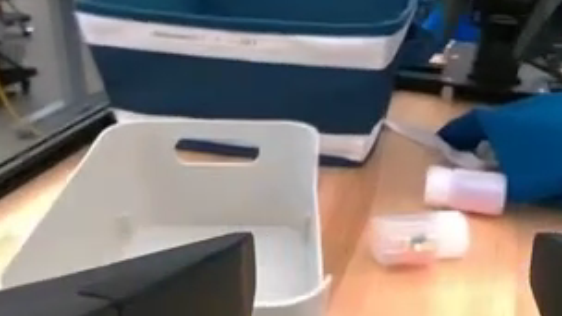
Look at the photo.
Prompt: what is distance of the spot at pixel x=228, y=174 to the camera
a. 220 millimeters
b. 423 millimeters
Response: b.

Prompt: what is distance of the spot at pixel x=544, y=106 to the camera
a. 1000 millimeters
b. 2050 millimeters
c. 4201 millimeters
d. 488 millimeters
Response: d.

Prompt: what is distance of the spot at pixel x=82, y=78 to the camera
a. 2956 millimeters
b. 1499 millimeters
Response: a.

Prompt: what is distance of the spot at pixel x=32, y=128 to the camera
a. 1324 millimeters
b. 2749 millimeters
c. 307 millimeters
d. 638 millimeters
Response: b.

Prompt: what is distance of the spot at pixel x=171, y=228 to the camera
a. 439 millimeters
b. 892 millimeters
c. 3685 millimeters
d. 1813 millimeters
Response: a.

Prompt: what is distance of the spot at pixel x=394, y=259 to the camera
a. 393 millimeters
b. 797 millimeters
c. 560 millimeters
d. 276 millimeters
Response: a.

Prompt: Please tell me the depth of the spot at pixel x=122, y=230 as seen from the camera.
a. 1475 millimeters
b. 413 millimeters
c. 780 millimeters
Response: b.

